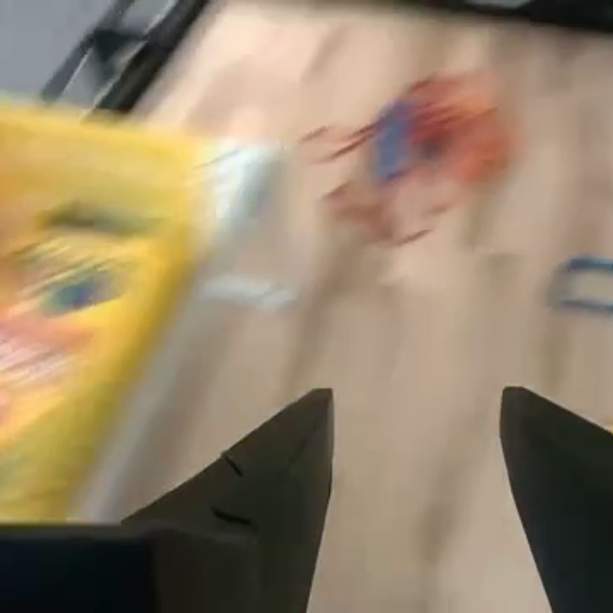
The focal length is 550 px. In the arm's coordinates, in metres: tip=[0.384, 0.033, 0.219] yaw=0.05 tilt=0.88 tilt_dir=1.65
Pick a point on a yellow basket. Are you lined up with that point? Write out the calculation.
Yellow basket: pixel (0, 160)
Where the gripper would land if lowered straight down: (406, 555)
Gap right in the image ~ -0.169 m
Gap up in the image ~ 0.136 m
Image right, in the arm's axes = (cos(yaw), sin(yaw)) = (cos(0.05), sin(0.05)) = (0.999, 0.050)
Image up, in the arm's axes = (-sin(yaw), cos(yaw)) = (-0.050, 0.999)
Move = gap right * image right + gap up * image up = -0.169 * (0.999, 0.050) + 0.136 * (-0.050, 0.999) = (-0.176, 0.127) m
Goal = tip + move = (0.384, 0.033) + (-0.176, 0.127) = (0.208, 0.160) m
Length of the move = sqrt((-0.176)**2 + 0.127**2) = 0.217 m
Lined up (within 0.02 m)? 0.217 >= 0.02, so no
